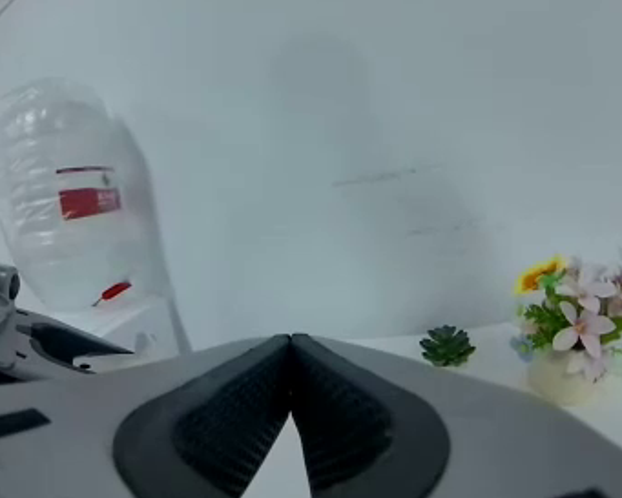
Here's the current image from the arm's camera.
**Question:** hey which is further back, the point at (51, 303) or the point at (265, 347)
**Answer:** the point at (51, 303)

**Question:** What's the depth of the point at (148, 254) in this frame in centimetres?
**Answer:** 62.6 cm

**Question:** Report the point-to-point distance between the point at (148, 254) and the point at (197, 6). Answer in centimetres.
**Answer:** 62.5 cm

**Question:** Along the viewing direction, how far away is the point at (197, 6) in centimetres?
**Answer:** 46.3 cm

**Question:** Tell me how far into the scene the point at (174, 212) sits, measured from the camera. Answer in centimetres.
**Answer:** 59.6 cm

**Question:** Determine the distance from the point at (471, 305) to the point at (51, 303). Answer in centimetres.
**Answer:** 88.8 cm

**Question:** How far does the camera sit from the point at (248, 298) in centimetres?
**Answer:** 61.5 cm

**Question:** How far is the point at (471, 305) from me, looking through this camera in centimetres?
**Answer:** 54.1 cm

